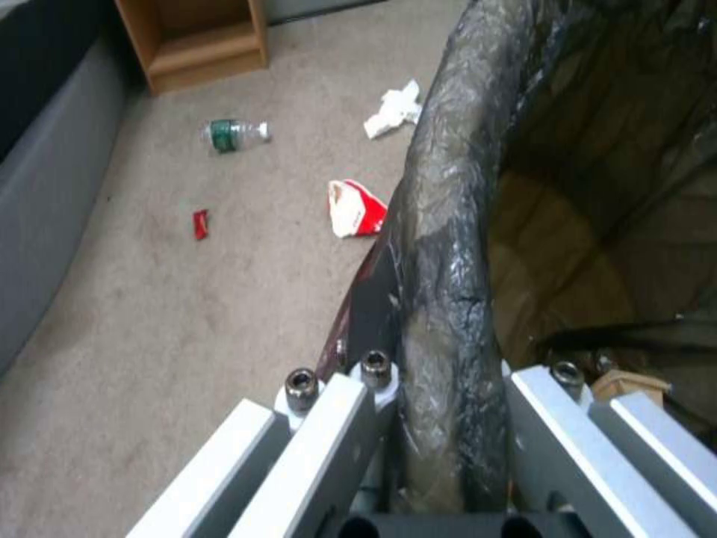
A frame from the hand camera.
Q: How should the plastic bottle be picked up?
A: Grip it gently around the middle so it doesn't get crushed.
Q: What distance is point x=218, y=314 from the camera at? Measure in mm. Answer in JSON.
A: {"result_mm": 674}
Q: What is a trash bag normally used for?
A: Lining a bin and holding trash
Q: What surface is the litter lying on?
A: It is lying on a beige carpeted floor.
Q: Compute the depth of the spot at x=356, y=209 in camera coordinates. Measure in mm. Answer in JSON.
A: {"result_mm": 745}
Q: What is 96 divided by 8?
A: 12
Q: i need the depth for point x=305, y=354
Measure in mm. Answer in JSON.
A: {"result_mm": 610}
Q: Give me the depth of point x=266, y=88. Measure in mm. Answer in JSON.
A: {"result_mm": 1125}
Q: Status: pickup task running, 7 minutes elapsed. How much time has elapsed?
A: 7 minutes
